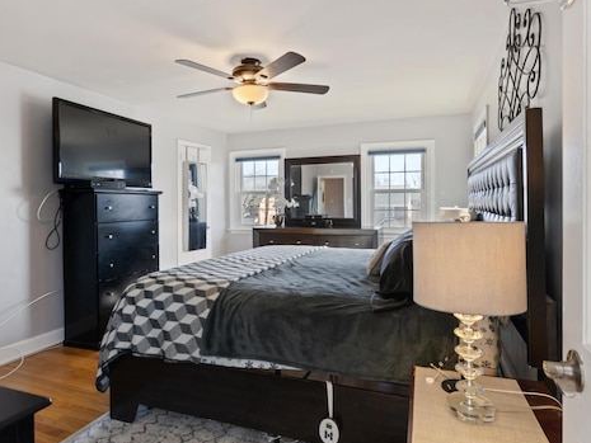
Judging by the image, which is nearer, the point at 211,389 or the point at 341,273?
the point at 211,389

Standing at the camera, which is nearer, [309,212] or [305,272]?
[305,272]

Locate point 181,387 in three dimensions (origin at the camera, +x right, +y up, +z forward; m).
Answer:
(-0.62, -0.90, 2.10)

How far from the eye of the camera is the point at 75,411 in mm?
2393

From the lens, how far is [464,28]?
2.43 meters

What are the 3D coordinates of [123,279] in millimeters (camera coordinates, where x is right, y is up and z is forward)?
(-1657, -558, 3679)

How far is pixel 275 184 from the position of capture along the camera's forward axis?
578cm

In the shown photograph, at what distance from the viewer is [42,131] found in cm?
341

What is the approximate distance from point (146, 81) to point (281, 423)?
10.3ft

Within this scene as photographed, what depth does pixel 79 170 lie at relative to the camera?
11.3 ft

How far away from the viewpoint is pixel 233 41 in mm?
2598

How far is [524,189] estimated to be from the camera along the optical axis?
1430mm

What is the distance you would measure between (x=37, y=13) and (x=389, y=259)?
2561 mm

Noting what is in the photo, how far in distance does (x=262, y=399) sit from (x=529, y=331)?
4.15 feet

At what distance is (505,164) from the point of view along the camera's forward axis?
1.80 metres

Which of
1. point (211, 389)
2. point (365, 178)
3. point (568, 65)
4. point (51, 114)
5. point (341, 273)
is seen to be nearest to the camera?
point (568, 65)

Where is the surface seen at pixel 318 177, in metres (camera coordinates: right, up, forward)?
(0.34, 0.67, 5.52)

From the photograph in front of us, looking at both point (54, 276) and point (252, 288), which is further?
point (54, 276)

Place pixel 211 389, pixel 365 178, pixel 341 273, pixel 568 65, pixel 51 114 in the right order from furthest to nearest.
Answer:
pixel 365 178, pixel 51 114, pixel 341 273, pixel 211 389, pixel 568 65

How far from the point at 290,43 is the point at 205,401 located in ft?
7.77

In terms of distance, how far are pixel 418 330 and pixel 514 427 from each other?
1.86 feet

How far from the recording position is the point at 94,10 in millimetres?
2216

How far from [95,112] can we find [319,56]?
2188mm
